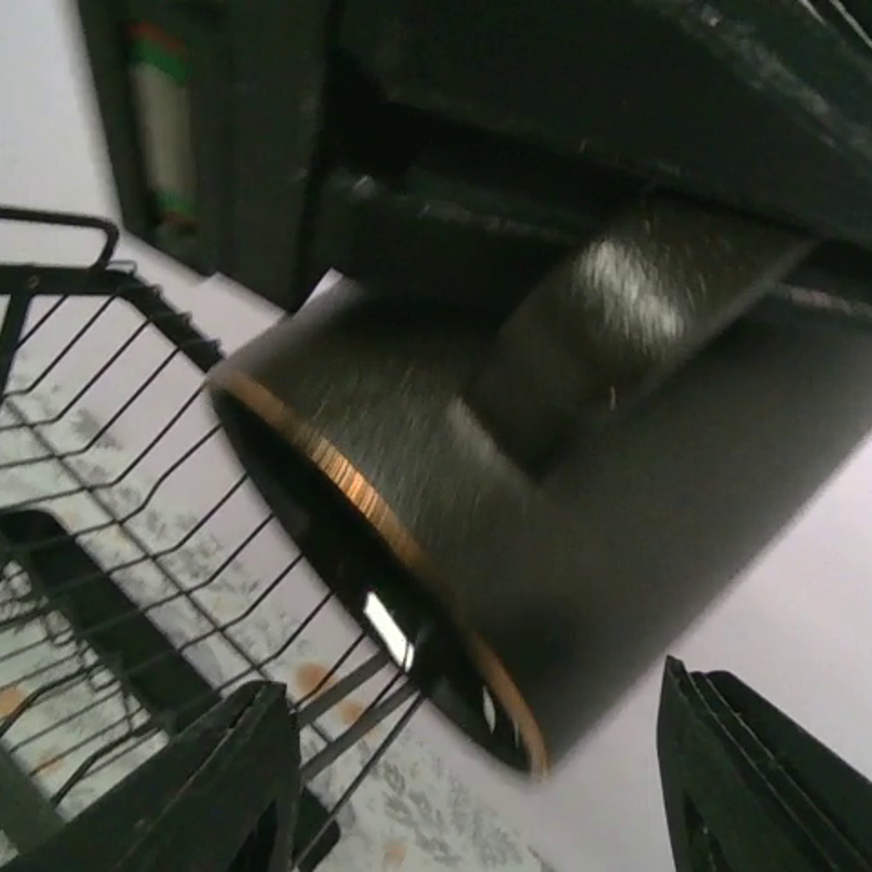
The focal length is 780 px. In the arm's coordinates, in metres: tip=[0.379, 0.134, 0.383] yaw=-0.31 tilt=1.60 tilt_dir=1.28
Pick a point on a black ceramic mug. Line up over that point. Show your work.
Black ceramic mug: at (531, 467)
Where the gripper would land: (495, 720)
Error right in the picture ≈ -0.011 m (measured parallel to the ground, though from here the point appears right of the landing spot)
Error up in the picture ≈ 0.012 m
Picture right, in the arm's axes = (cos(yaw), sin(yaw)) = (cos(-0.31), sin(-0.31)) = (0.952, -0.305)
Picture up, in the arm's axes = (-sin(yaw), cos(yaw)) = (0.305, 0.952)
Move = error right · picture right + error up · picture up = -0.011 · (0.952, -0.305) + 0.012 · (0.305, 0.952) = (-0.007, 0.015) m
Target = tip + move = (0.379, 0.134) + (-0.007, 0.015) = (0.372, 0.149) m
Distance to move = √((-0.007)² + 0.015²) = 0.017 m
Lined up to begin with (within 0.02 m)? 0.017 < 0.02, so yes
